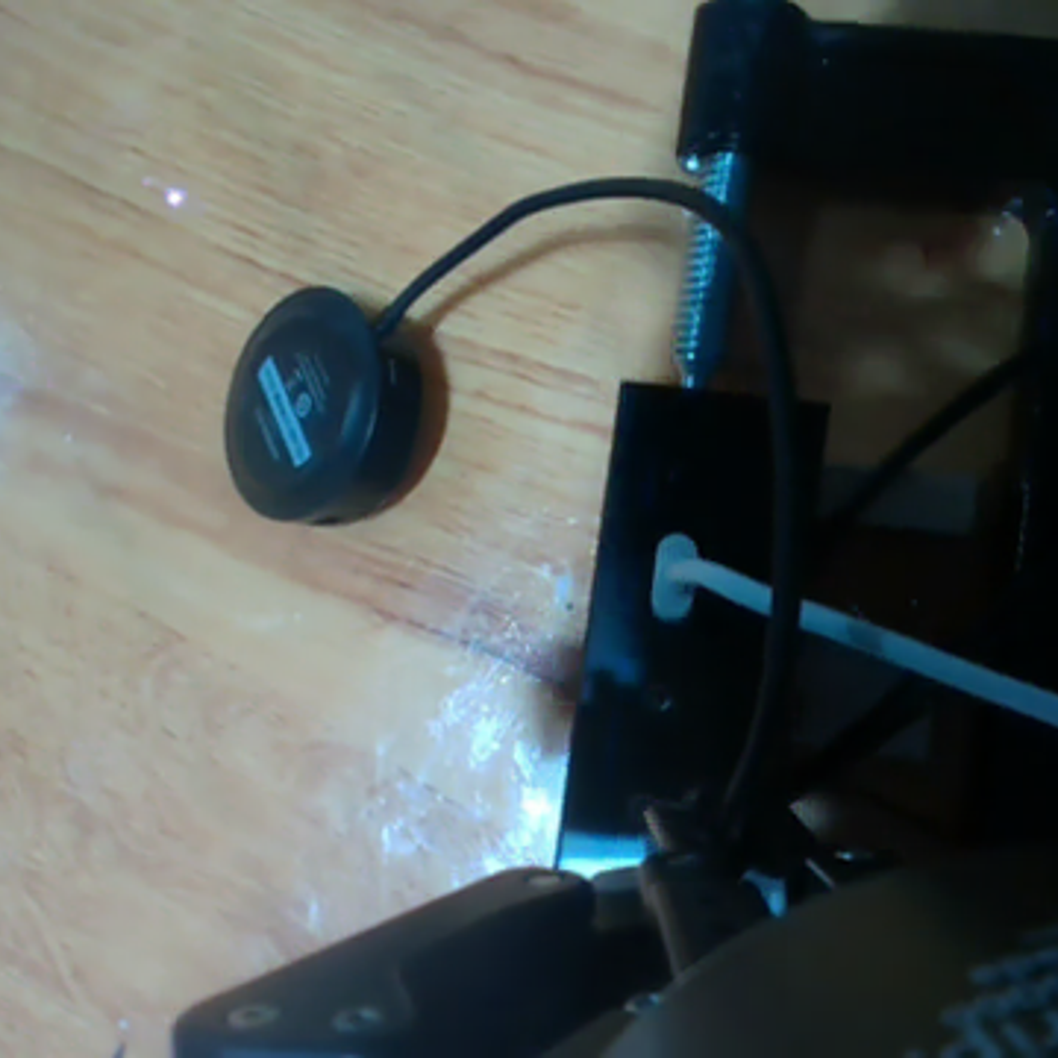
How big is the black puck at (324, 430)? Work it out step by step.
Real size ≈ 5.8 cm
Edge pixels: (324, 289), (324, 521)
Size in the image = 521 − 289 = 232 px
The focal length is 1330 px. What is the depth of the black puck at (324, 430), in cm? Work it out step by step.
Depth = focal length × real size ÷ size in the image = 1330 × 5.8 ÷ 232 = 33.2 cm
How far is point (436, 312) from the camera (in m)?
0.360
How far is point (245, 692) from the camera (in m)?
0.360
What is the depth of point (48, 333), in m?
0.377
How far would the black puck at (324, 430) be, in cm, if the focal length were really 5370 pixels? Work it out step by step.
Depth = focal length × real size ÷ size in the image = 5370 × 5.8 ÷ 232 = 134.2 cm
